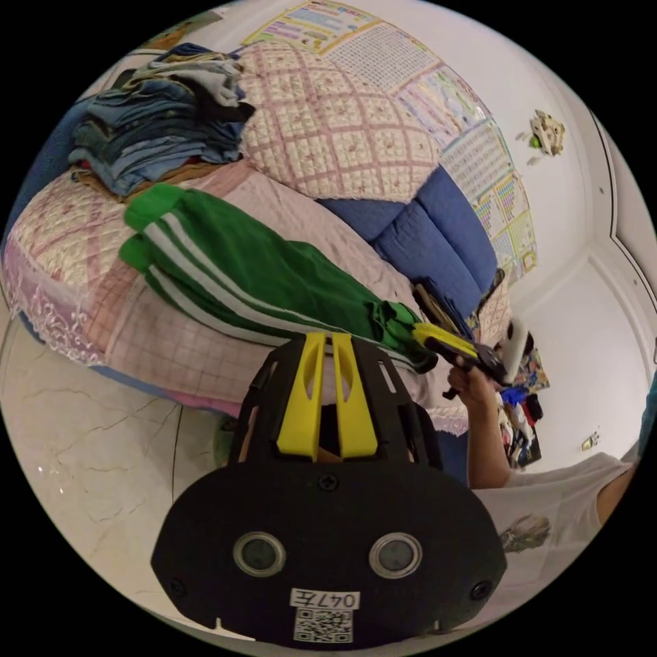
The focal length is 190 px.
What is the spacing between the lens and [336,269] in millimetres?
881

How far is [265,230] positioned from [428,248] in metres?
1.657

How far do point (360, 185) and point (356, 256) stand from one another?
598mm

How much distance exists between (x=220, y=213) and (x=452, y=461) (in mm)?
3493

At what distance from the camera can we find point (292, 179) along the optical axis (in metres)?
1.124

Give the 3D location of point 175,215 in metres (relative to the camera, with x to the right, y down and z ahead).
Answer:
(-0.382, -0.292, 0.326)

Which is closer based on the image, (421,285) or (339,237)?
(339,237)

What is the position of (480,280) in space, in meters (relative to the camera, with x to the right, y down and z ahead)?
(2.065, -0.733, 2.135)

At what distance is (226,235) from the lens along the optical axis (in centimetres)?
45.0

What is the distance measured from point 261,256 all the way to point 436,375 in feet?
3.798

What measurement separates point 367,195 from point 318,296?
46.00 inches

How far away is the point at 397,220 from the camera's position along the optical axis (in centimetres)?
154.3

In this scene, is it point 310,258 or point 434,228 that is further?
point 434,228

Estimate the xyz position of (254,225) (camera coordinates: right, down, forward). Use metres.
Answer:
(-0.269, -0.385, 0.593)

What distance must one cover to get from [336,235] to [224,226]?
93.5cm

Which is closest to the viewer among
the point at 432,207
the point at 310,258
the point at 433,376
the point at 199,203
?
the point at 199,203

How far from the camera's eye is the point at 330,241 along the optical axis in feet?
3.638

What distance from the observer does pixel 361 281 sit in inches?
42.78

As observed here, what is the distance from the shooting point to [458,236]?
1.708 m

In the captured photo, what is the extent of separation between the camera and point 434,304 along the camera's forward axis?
1612 mm

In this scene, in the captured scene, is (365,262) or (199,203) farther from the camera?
(365,262)

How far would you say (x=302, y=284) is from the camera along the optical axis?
2.102ft

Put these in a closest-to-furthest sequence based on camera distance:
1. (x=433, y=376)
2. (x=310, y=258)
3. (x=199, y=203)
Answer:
(x=199, y=203) < (x=310, y=258) < (x=433, y=376)
